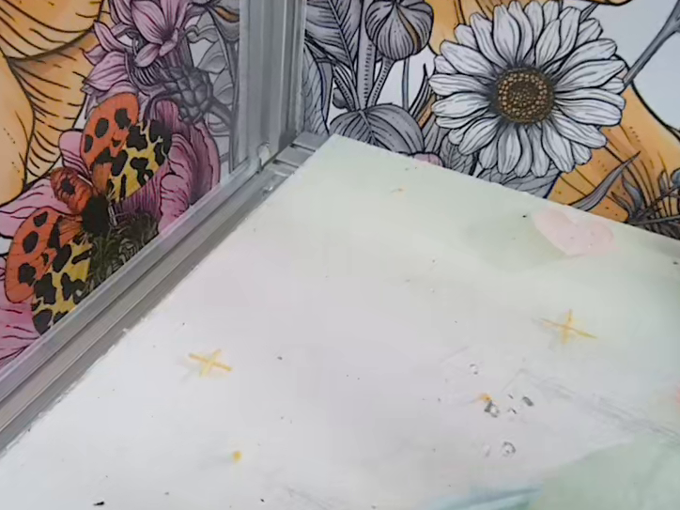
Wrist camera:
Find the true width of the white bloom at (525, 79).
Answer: Looks like 11.9 centimetres.
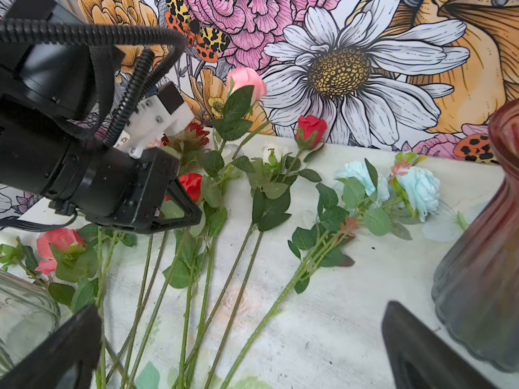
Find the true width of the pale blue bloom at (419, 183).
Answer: Looks like 4.5 centimetres.
